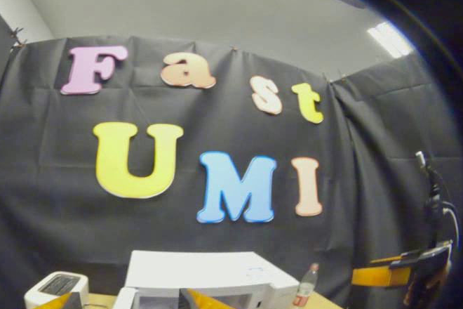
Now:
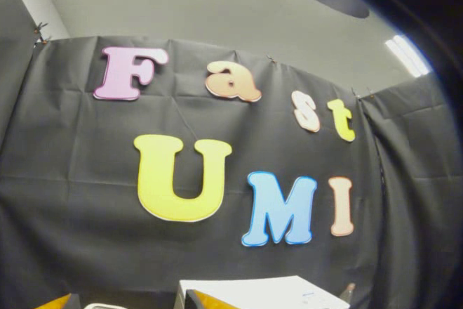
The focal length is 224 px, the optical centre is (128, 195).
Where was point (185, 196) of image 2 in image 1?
[138, 175]
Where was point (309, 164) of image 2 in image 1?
[268, 145]
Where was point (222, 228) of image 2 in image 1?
[176, 205]
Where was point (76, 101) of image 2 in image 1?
[45, 97]
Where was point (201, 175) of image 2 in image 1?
[153, 156]
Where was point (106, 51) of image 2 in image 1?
[72, 51]
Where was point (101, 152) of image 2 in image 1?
[65, 140]
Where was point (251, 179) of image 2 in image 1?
[204, 159]
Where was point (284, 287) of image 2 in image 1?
[231, 258]
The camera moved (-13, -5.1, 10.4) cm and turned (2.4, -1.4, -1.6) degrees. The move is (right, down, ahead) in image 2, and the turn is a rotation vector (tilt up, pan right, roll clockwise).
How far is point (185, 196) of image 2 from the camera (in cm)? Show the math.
In image 1: (138, 175)
Lens distortion: small
Without the rotation = (138, 175) rotated by (-2.4, 1.4, 1.6) degrees = (144, 185)
Parallax in x = 144 - 185 = -41 px
Pixels from centre = 144 - 128 = 16 px
Depth = (focal length · move right - pixels from centre · move ahead) / parallax = (224 · (-13) - 16 · 10.4) / (-41) = (-2912 - 166.4) / (-41) = -3078.4 / (-41) = 75.1 cm
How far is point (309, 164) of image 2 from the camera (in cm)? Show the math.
In image 1: (268, 145)
Lens distortion: too large to triangulate
Depth ≈ 72.6 cm
